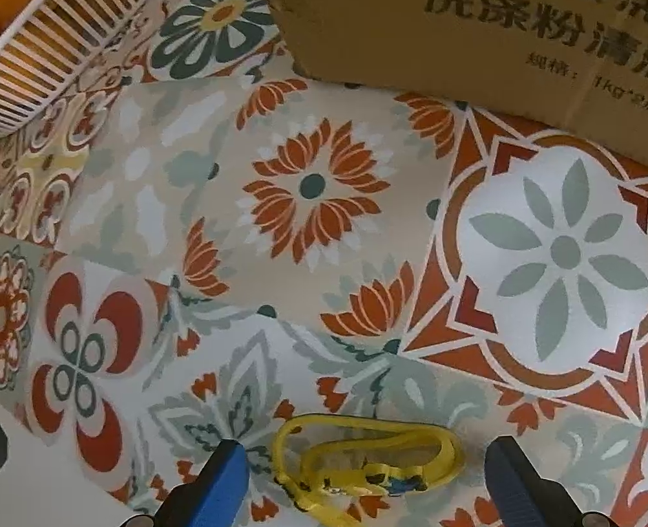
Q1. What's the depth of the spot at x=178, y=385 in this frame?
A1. 0.142 metres, roughly.

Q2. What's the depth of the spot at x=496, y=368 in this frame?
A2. 0.114 metres, roughly.

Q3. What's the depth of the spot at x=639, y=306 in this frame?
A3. 0.105 metres, roughly.

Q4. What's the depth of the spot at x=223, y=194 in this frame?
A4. 0.156 metres, roughly.

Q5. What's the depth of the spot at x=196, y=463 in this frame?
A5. 0.133 metres, roughly.

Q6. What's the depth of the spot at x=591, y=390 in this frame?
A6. 0.104 metres, roughly.

